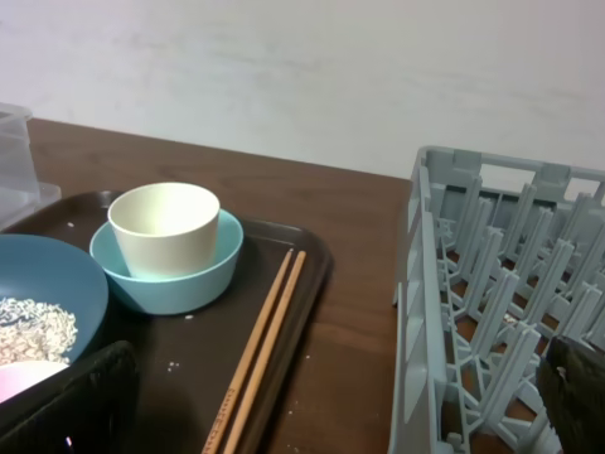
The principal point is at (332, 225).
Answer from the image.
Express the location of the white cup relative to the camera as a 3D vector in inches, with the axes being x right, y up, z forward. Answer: [-5.4, 0.3, 13.1]
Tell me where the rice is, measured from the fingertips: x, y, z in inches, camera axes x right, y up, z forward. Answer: [-8.8, -1.6, 7.6]
